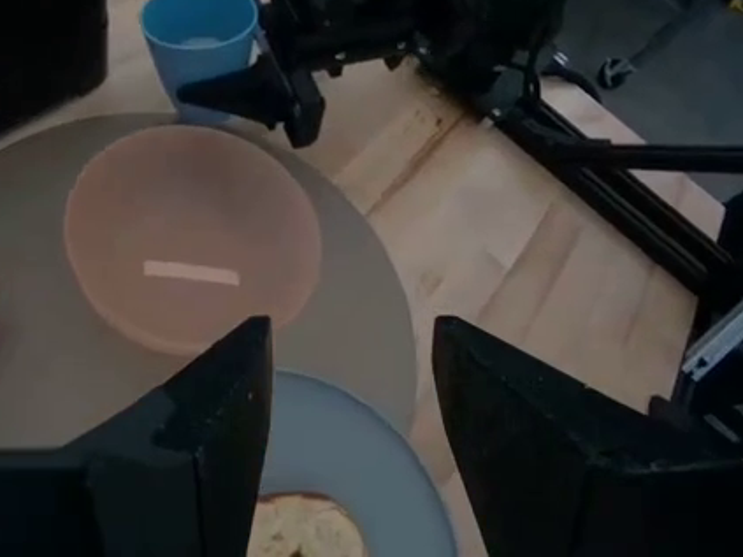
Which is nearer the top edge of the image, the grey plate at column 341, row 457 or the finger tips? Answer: the finger tips
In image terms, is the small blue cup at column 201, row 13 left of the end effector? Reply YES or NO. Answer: YES
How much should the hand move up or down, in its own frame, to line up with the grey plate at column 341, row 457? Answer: down by 224 mm
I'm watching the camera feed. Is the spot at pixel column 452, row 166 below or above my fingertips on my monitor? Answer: above
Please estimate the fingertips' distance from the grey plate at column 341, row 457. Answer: 324 mm
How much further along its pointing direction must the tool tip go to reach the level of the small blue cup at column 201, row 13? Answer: 390 mm
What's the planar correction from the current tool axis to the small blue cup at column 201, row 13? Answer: left by 96 mm / up by 76 mm
